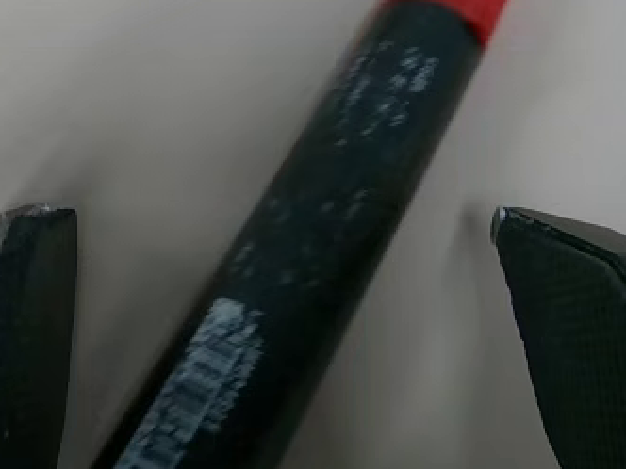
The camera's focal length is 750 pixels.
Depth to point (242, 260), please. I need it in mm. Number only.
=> 89
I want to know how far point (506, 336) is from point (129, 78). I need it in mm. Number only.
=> 67
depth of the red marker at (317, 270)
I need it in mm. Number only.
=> 91
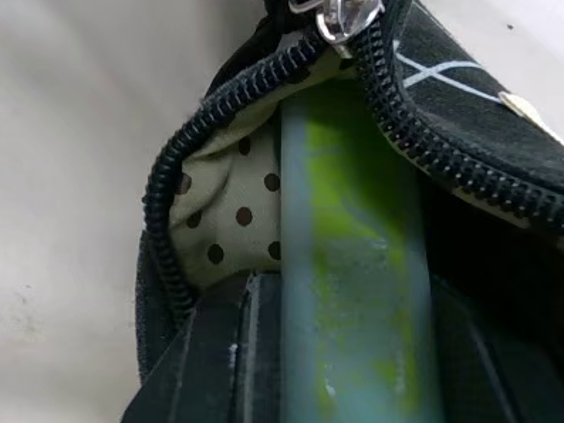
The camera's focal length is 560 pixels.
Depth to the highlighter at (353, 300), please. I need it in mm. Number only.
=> 79
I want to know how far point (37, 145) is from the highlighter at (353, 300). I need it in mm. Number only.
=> 102
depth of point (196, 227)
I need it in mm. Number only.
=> 91
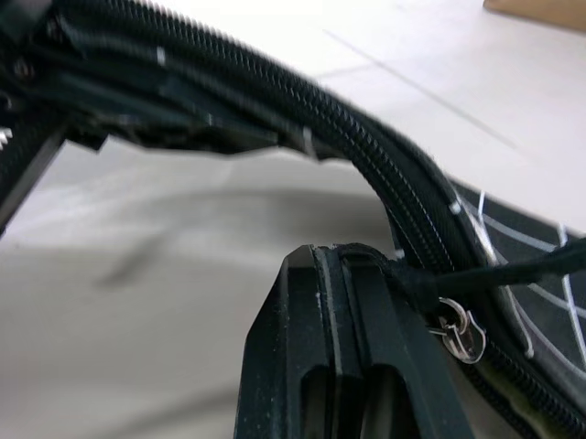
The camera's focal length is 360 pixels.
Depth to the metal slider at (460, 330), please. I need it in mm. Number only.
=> 81
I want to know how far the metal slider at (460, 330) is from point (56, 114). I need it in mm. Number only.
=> 124
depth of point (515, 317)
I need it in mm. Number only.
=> 80
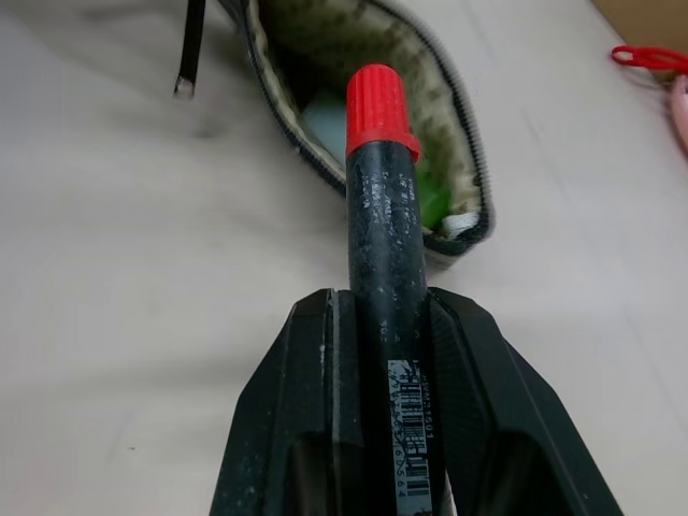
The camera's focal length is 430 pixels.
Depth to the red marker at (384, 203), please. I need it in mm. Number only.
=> 97
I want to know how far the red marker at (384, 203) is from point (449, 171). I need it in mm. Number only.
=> 123
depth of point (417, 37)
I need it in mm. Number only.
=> 210
